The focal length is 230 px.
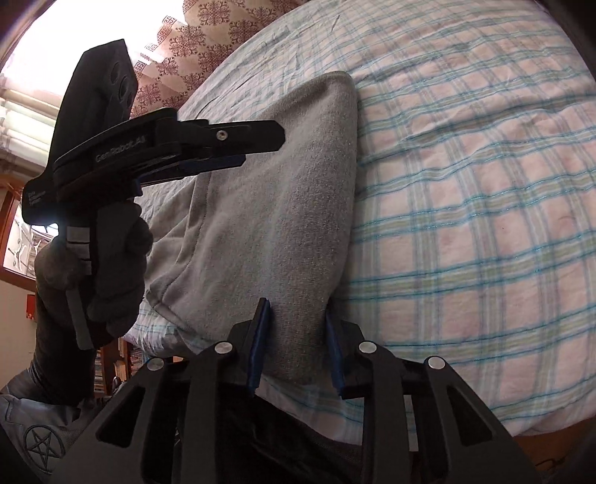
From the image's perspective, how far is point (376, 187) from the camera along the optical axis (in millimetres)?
144

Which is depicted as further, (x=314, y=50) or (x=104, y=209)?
(x=314, y=50)

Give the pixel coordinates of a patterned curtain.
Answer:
(223, 22)

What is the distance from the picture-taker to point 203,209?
254mm

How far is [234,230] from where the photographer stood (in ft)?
0.656

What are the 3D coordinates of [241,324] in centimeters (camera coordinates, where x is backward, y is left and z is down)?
(-10.2, 2.5, 3.7)

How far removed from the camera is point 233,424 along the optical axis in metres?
0.139

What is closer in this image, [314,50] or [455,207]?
[455,207]

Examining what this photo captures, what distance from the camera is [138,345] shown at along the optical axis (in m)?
0.364

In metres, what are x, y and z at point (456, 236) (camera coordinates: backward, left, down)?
(-0.094, -0.079, -0.004)

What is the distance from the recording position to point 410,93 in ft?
0.473

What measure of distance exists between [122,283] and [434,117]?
0.249 m

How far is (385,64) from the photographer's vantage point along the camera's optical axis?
16.4 cm

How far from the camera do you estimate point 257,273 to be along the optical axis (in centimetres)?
15.8

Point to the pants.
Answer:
(276, 193)

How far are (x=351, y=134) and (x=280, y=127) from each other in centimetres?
6.4

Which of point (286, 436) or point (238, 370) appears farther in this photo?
point (286, 436)

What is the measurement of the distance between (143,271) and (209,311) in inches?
2.40

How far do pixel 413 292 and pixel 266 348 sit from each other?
0.267 feet
